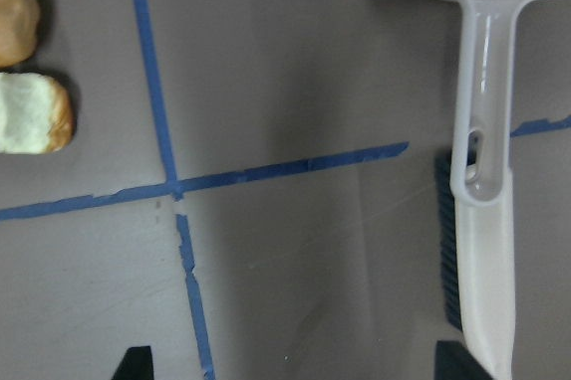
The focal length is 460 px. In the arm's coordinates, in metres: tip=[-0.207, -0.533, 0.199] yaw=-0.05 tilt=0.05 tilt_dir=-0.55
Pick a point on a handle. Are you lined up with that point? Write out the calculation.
Handle: at (483, 103)
Going straight down, the gripper lands at: (261, 226)
Gap right in the picture ≈ 0.135 m
Gap up in the picture ≈ 0.089 m
Picture right, in the arm's axes = (cos(yaw), sin(yaw)) = (cos(-0.05), sin(-0.05)) = (0.999, -0.050)
Picture up, in the arm's axes = (-sin(yaw), cos(yaw)) = (0.050, 0.999)
Move = gap right × picture right + gap up × picture up = 0.135 × (0.999, -0.050) + 0.089 × (0.050, 0.999) = (0.139, 0.082) m
New position = tip + move = (-0.207, -0.533) + (0.139, 0.082) = (-0.068, -0.451) m
Length of the move = √(0.139² + 0.082²) = 0.161 m
Lined up (within 0.02 m)? 0.161 ≥ 0.02, so no
